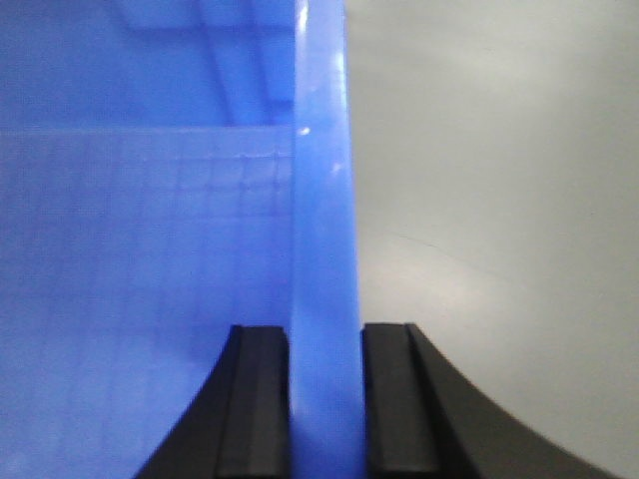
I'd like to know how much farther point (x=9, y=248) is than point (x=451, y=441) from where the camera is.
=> 21.3 centimeters
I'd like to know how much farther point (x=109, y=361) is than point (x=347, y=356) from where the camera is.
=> 15.4 centimeters
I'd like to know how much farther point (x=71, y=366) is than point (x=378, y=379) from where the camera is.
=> 16.4 centimeters
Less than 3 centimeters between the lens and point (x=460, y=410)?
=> No
